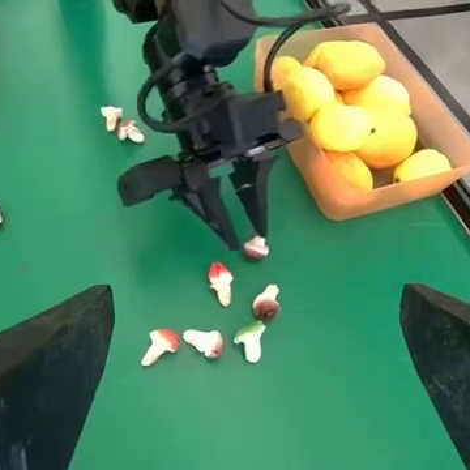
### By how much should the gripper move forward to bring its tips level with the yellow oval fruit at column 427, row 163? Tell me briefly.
Around 38.4 cm to go.

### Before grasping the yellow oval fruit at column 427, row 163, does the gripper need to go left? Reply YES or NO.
NO

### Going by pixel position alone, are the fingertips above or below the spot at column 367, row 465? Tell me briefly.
In the camera image, the fingertips are above the spot at column 367, row 465.

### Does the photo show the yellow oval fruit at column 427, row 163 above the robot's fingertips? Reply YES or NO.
YES.

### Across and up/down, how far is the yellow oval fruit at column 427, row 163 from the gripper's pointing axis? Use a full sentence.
Move the gripper 22.4 cm to the right and 3.9 cm down.

